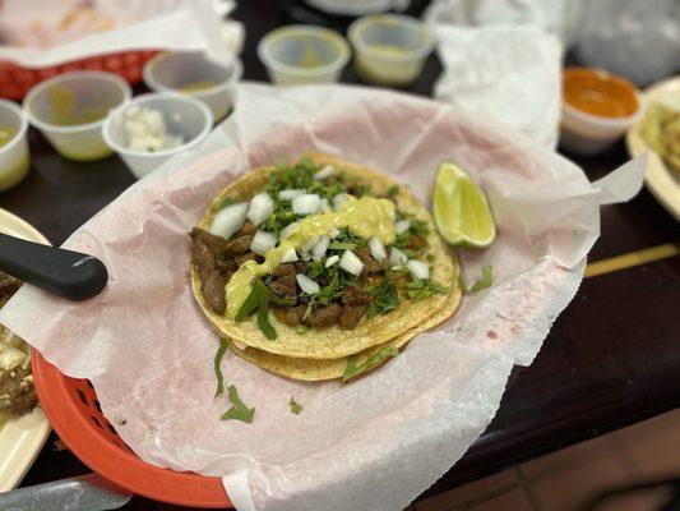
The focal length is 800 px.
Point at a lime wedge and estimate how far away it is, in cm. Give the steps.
Position in the image: (461, 208)
Opposite edges: (442, 164), (479, 247)
Size in pixels = sqrt((479 - 442)^2 + (247 - 164)^2) = 91 px
True size ≈ 5.3 cm
Depth = focal length * true size / size in pixels = 800 * 5.3 / 91 = 46.6 cm
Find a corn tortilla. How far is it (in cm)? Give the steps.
Position in the image: (365, 327)
Opposite edges: (194, 291), (457, 276)
Size in pixels = sqrt((457 - 194)^2 + (291 - 276)^2) = 263 px
True size ≈ 13.5 cm
Depth = focal length * true size / size in pixels = 800 * 13.5 / 263 = 41.1 cm
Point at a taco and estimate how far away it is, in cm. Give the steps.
Position in the image: (319, 265)
Opposite edges: (192, 259), (457, 270)
Size in pixels = sqrt((457 - 192)^2 + (270 - 259)^2) = 265 px
True size ≈ 14.0 cm
Depth = focal length * true size / size in pixels = 800 * 14.0 / 265 = 42.3 cm
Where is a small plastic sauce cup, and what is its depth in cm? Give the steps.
Position in the image: (175, 122)
Opposite edges: (109, 146), (209, 109)
Size in pixels = sqrt((209 - 109)^2 + (146 - 109)^2) = 107 px
True size ≈ 6.8 cm
Depth = focal length * true size / size in pixels = 800 * 6.8 / 107 = 50.8 cm
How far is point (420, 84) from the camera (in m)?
0.612
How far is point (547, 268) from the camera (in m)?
0.408
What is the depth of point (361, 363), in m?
0.407
